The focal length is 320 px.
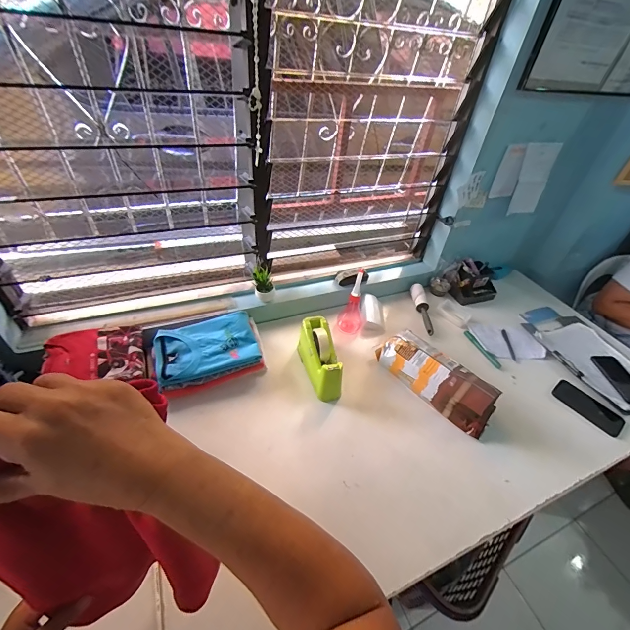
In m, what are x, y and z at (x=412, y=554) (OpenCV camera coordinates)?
(0.173, 0.427, 0.578)

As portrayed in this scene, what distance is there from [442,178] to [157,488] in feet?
3.56

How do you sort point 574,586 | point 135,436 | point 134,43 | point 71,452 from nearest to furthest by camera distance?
point 71,452 < point 135,436 < point 134,43 < point 574,586

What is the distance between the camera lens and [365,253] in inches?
46.46

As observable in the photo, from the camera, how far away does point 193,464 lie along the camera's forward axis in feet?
0.76

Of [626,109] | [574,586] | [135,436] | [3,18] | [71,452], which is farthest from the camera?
[574,586]

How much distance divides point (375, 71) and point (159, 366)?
970mm

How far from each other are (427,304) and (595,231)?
775mm

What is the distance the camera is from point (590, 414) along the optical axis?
0.84 metres

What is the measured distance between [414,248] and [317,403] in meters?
0.70

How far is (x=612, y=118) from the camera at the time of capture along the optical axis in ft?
3.46

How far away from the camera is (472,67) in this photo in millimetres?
835

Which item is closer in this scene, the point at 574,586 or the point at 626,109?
the point at 626,109

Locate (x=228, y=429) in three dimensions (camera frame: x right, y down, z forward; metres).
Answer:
(-0.191, 0.255, 0.720)

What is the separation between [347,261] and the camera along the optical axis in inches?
45.54

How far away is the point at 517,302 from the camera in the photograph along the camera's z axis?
3.845 feet

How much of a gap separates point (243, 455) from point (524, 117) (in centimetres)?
111.2

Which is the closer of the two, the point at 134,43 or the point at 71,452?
the point at 71,452

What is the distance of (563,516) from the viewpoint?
1.30 meters

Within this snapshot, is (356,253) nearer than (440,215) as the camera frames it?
No

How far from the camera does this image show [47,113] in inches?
24.97

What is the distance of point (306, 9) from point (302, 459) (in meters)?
1.01

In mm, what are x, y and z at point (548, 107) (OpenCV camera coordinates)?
(633, -564, 880)
